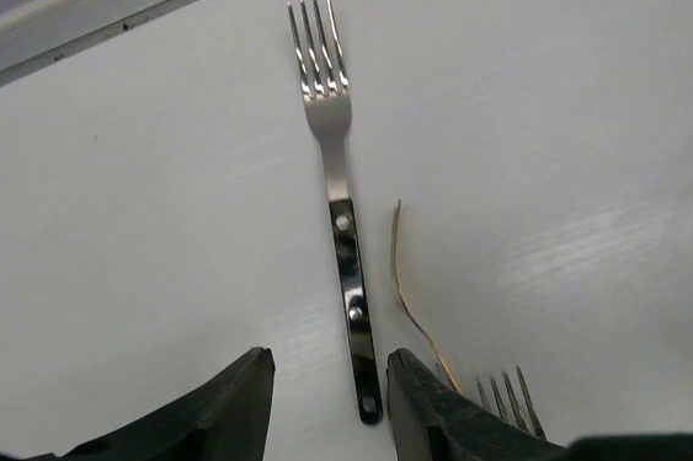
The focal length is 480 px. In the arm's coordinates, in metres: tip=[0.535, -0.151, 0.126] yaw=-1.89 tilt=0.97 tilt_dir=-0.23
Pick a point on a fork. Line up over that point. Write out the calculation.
Fork: at (325, 86)
Spot straight below the gripper: (359, 344)
Error right in the picture: about -0.016 m
Error up in the picture: about 0.133 m
Picture right, in the arm's axes = (cos(yaw), sin(yaw)) = (cos(-1.89), sin(-1.89)) = (-0.314, -0.949)
Picture up, in the arm's axes = (-sin(yaw), cos(yaw)) = (0.949, -0.314)
Move = error right * picture right + error up * picture up = -0.016 * (-0.314, -0.949) + 0.133 * (0.949, -0.314) = (0.131, -0.027) m
Target = tip + move = (0.535, -0.151) + (0.131, -0.027) = (0.666, -0.178) m
Distance to move = sqrt(0.131^2 + (-0.027)^2) = 0.134 m
Already lined up (within 0.02 m)? 0.134 >= 0.02, so no
